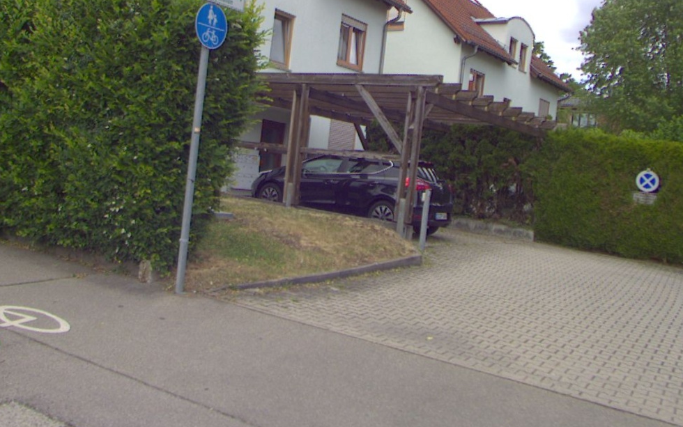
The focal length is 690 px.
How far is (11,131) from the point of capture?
7333 mm

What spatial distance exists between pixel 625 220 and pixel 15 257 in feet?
38.5

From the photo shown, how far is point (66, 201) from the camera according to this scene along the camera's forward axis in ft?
24.0

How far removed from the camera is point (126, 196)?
22.4 feet

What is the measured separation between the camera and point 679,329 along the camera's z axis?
8.12 meters

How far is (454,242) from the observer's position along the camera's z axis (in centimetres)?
1299

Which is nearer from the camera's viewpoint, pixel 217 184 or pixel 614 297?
pixel 217 184

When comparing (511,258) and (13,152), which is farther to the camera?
(511,258)

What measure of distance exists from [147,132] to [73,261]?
1.92 meters

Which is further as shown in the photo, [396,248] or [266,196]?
[266,196]

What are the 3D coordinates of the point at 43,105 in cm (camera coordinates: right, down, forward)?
(-312, -109, 700)

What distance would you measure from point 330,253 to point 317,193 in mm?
4069

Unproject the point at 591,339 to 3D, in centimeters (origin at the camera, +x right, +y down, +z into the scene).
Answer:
(247, 120, 706)

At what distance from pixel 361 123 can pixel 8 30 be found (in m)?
11.4

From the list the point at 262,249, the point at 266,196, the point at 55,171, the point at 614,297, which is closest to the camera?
the point at 55,171

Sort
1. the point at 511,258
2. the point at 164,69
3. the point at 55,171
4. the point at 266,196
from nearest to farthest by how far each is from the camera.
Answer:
the point at 164,69 → the point at 55,171 → the point at 511,258 → the point at 266,196

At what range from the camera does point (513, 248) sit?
1371 centimetres

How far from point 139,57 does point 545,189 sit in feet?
35.5

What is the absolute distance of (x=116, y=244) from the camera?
7.04 meters

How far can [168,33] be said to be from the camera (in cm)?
649

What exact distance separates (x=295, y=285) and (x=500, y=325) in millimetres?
2257

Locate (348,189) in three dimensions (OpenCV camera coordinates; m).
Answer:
(0.11, -0.44, 12.74)

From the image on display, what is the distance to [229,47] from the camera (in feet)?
23.1
